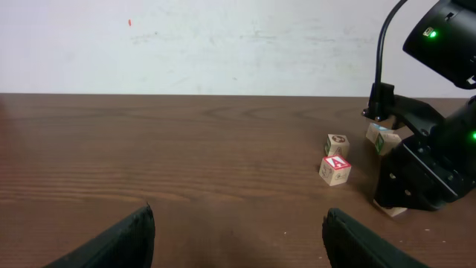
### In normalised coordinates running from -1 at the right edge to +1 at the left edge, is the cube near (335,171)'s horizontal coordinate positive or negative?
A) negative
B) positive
A

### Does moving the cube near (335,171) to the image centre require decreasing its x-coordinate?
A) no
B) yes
B

